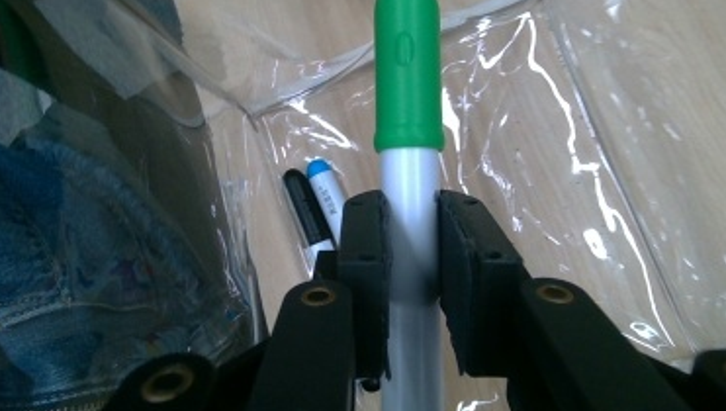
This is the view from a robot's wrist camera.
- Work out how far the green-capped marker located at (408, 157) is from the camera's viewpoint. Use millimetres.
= 110
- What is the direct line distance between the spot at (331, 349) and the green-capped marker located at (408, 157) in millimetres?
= 60
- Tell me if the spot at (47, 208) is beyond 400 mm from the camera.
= No.
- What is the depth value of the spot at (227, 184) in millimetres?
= 269
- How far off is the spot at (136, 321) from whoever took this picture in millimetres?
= 253
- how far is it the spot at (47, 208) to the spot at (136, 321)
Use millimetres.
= 88
